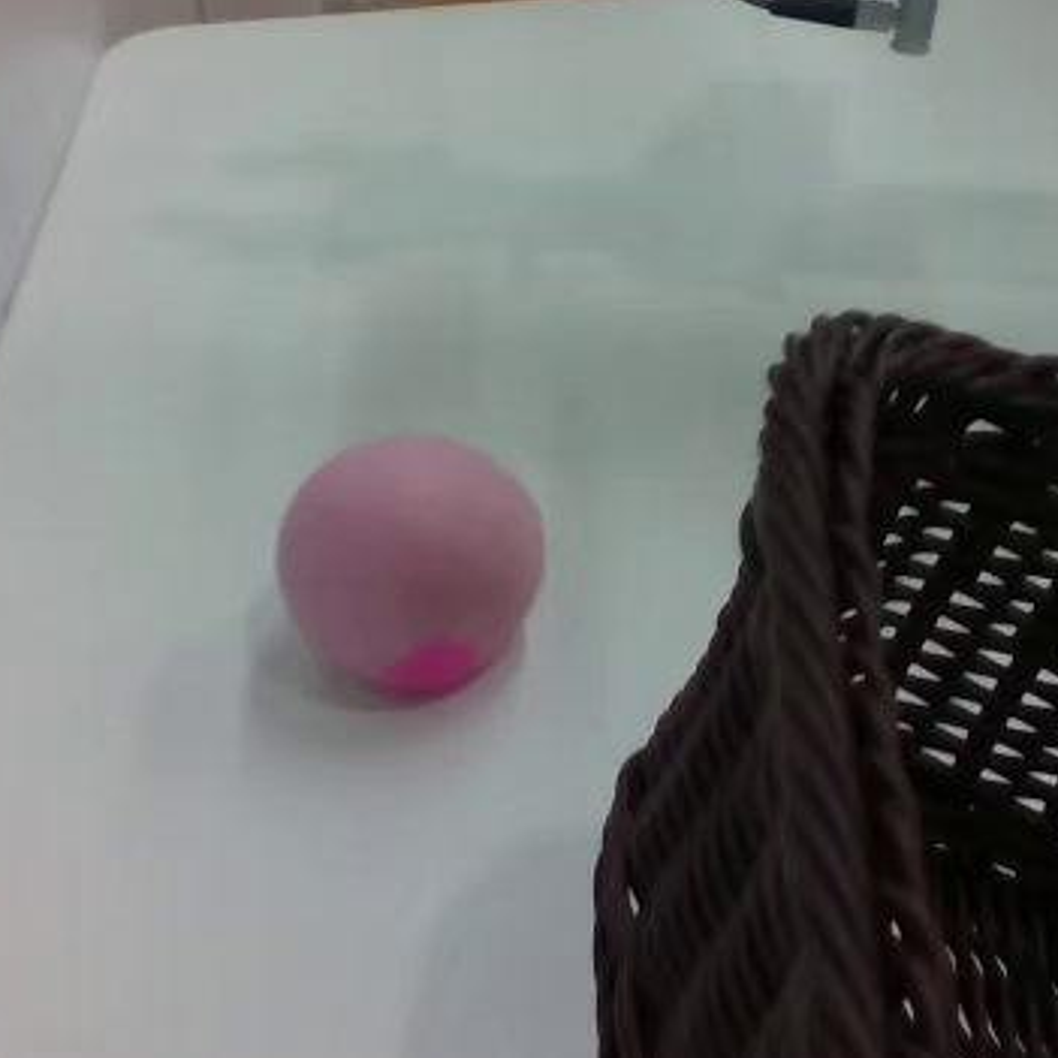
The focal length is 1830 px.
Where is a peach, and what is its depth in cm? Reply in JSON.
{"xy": [405, 562], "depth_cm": 41.1}
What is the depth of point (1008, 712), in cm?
37.3
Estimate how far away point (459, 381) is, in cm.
55.5
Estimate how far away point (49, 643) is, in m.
0.479
